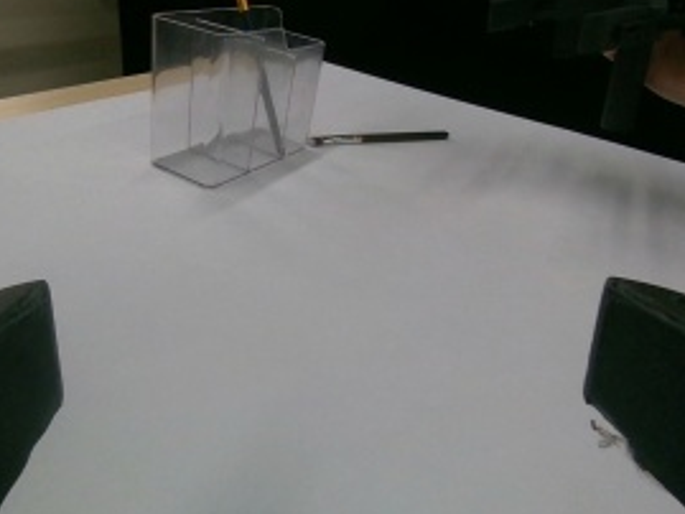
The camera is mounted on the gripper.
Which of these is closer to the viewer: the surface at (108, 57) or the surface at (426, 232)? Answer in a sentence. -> The nearer to the camera, of the surface at (108, 57) and the surface at (426, 232), is the surface at (426, 232).
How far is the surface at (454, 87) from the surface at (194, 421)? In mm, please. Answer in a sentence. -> The real-world distance between the surface at (454, 87) and the surface at (194, 421) is approximately 885 millimetres.
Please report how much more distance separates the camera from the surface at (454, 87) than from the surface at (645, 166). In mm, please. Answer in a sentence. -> The camera's distance to the surface at (454, 87) is greater than its distance to the surface at (645, 166) by 399 millimetres.
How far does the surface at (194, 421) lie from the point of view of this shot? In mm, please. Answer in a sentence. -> The surface at (194, 421) sits 203 millimetres from the camera.
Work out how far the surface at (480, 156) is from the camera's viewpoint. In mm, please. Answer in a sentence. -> The distance from the camera to the surface at (480, 156) is 521 millimetres.
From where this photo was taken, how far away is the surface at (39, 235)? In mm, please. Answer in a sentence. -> From where the picture was taken, the surface at (39, 235) is about 284 millimetres away.
